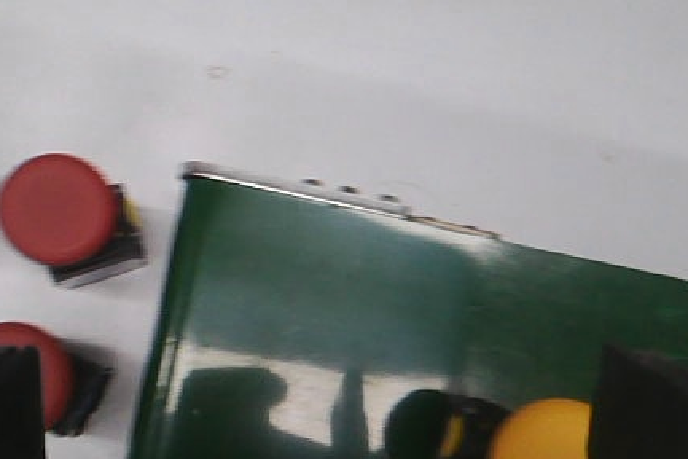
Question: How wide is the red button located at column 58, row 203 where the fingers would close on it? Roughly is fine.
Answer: Approximately 4 centimetres.

